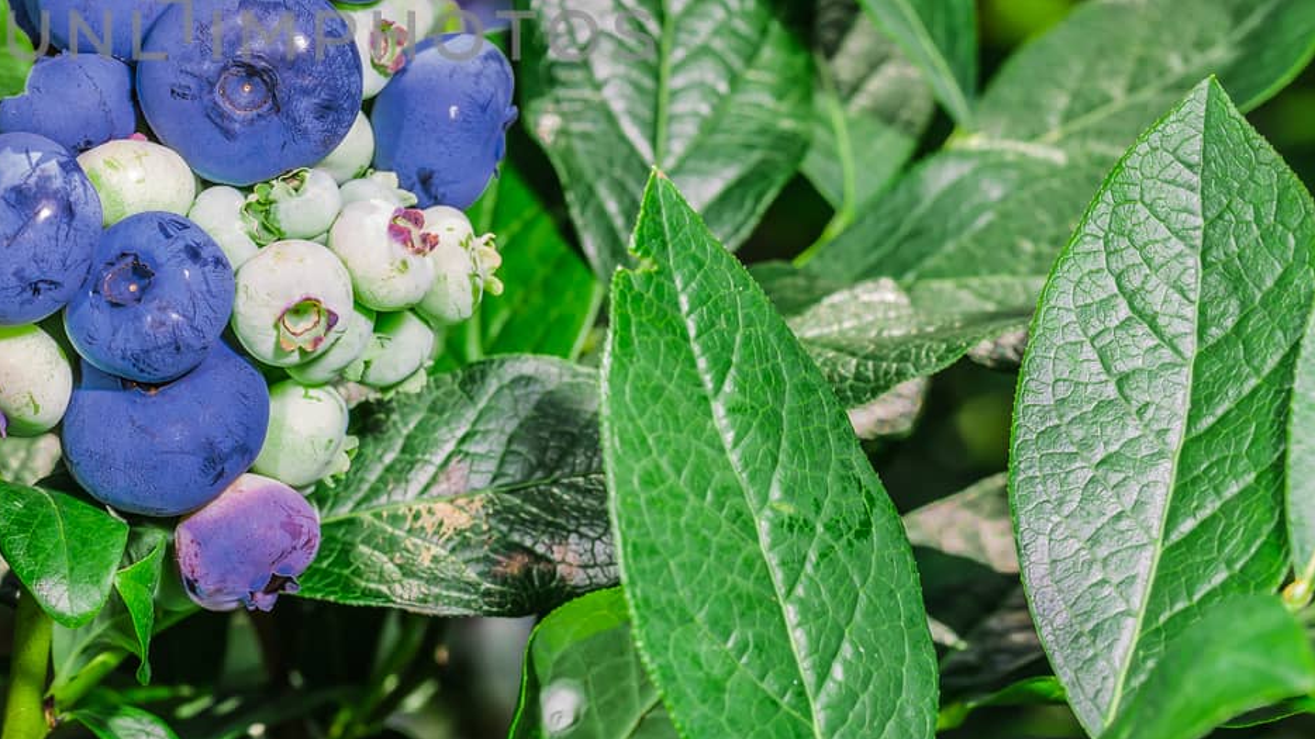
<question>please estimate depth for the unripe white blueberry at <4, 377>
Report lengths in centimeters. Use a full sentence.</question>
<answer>Seen from the camera, the unripe white blueberry at <4, 377> lies at a depth of 19.2 cm.</answer>
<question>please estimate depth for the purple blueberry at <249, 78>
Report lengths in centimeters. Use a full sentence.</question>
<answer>Seen from the camera, the purple blueberry at <249, 78> lies at a depth of 19.3 cm.</answer>
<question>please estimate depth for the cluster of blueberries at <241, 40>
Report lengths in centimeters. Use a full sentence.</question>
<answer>Seen from the camera, the cluster of blueberries at <241, 40> lies at a depth of 19.3 cm.</answer>
